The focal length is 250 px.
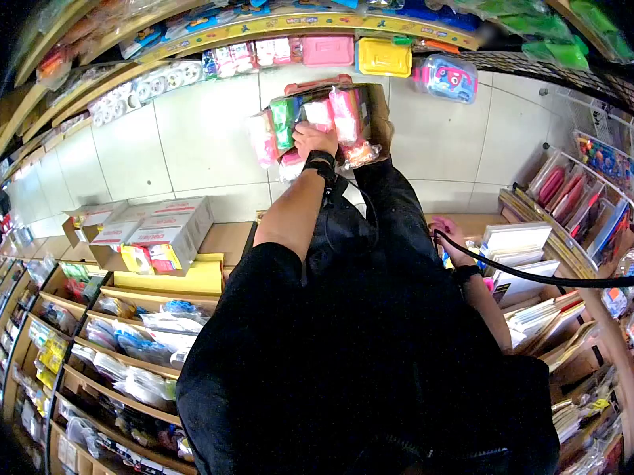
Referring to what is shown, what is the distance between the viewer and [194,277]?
3.404 feet

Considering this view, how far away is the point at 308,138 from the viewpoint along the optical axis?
0.509m

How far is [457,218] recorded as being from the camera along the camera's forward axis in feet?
5.204

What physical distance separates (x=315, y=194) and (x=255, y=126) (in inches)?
11.36

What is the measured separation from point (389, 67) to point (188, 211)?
1171 mm

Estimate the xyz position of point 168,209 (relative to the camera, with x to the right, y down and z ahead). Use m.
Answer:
(-0.849, -0.154, 1.208)

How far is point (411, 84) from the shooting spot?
98.6 centimetres

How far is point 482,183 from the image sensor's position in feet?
4.598

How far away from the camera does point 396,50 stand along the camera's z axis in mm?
711

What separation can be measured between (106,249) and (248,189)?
114.3 cm

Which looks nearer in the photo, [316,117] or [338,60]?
[316,117]

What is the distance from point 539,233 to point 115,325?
2.297 meters

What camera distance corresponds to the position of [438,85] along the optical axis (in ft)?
2.434

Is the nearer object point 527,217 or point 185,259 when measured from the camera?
point 185,259

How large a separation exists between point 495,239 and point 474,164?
60.0cm

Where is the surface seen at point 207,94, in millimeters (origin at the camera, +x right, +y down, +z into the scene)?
(-546, -696, 963)

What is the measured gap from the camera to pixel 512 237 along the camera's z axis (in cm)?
96.4

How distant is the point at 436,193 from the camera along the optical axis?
1423mm

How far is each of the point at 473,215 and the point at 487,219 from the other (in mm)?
152

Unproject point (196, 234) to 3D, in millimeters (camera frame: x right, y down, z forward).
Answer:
(-625, -13, 1163)

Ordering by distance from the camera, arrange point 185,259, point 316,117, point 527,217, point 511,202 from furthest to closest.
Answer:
point 511,202 → point 527,217 → point 185,259 → point 316,117

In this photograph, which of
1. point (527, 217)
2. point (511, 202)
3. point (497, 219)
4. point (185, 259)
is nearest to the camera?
point (185, 259)
